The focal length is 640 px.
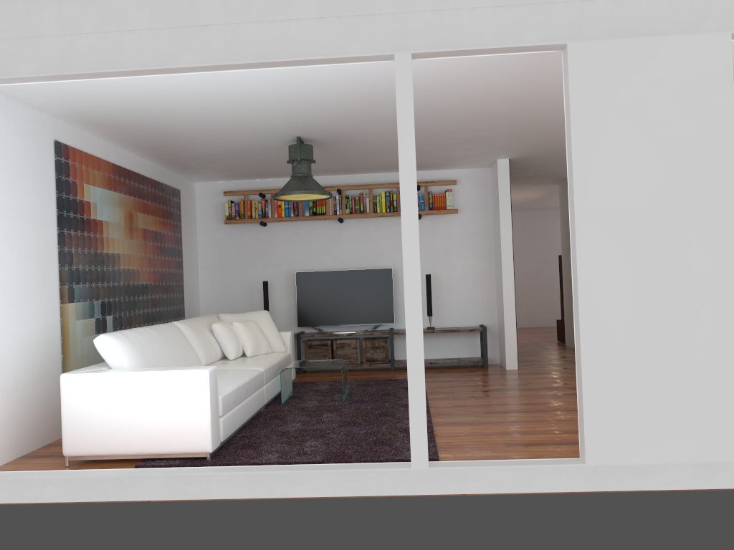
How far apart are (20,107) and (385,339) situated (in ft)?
15.5

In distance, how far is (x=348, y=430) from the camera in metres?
4.70

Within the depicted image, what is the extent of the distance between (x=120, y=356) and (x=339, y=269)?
13.7 feet

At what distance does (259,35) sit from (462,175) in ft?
16.8

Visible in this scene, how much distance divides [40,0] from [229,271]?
5087 mm

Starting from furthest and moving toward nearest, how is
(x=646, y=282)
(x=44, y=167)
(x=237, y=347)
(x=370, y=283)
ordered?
(x=370, y=283) → (x=237, y=347) → (x=44, y=167) → (x=646, y=282)

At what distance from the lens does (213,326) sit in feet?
19.9

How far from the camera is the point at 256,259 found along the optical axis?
326 inches

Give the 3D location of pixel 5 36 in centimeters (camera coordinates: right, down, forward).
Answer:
(-195, -129, 343)

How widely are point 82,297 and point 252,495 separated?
2.81 m

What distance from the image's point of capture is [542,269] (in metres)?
13.6

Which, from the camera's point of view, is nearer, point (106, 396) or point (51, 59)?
point (51, 59)

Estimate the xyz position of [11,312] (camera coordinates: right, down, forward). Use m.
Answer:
(-2.44, 0.26, 4.35)

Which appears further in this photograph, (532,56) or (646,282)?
(532,56)

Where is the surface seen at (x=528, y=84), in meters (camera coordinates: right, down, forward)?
(1.18, -1.39, 4.64)

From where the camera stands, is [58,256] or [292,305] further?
[292,305]

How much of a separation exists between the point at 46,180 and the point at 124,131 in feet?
3.04

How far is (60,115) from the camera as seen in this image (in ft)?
16.3

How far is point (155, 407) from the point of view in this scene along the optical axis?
4.02m

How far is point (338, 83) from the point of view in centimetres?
444

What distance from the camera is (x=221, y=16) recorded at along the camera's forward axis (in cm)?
336

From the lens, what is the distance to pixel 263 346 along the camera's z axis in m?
6.46

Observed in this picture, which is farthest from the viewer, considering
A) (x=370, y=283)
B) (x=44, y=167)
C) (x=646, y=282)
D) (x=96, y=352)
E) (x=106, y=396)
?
(x=370, y=283)
